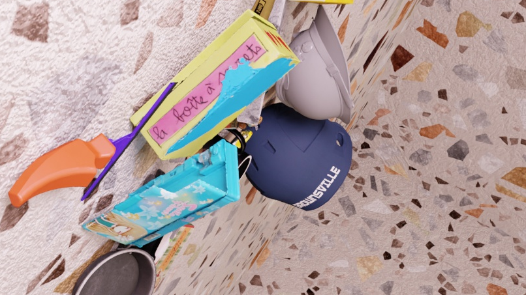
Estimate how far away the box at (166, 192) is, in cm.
87.7
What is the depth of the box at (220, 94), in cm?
82.9
